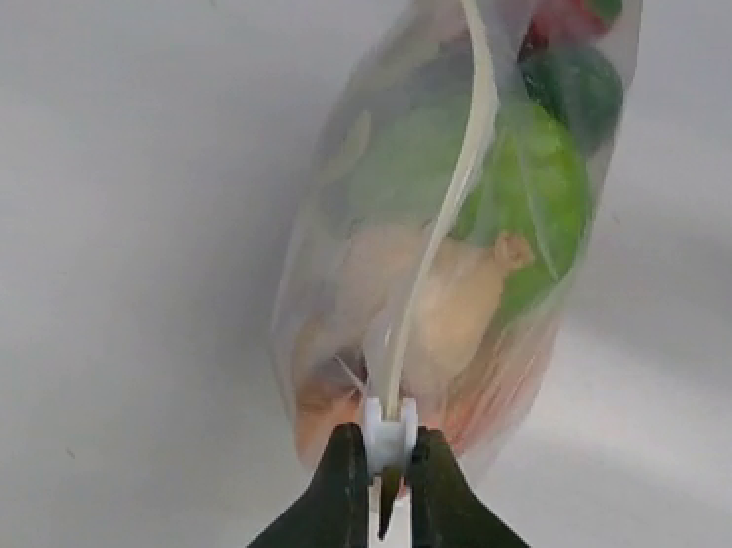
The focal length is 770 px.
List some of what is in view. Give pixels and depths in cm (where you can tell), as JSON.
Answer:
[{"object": "small white slider", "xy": [389, 432], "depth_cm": 13.6}, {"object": "zipper", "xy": [456, 168]}]

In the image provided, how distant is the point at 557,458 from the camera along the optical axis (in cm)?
41.7

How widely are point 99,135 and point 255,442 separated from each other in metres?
0.20

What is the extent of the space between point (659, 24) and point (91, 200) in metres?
0.42

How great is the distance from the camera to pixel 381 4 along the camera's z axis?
0.54 metres

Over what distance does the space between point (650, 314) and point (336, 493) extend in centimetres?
40.4

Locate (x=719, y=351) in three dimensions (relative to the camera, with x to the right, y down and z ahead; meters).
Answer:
(0.220, 0.048, 0.464)

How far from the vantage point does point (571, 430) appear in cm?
42.6

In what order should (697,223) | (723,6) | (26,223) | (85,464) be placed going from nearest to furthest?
1. (85,464)
2. (26,223)
3. (697,223)
4. (723,6)

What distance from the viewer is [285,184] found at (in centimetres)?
46.4

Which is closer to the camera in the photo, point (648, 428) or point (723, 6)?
point (648, 428)

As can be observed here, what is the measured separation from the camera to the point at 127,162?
0.45 metres

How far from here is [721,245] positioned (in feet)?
1.64

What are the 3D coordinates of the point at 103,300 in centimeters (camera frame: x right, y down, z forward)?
(-13.9, 1.5, 41.6)

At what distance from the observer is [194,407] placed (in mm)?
399

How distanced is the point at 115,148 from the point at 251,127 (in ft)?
0.26

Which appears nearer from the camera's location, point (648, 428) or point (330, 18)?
point (648, 428)

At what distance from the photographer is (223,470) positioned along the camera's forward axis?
15.25 inches
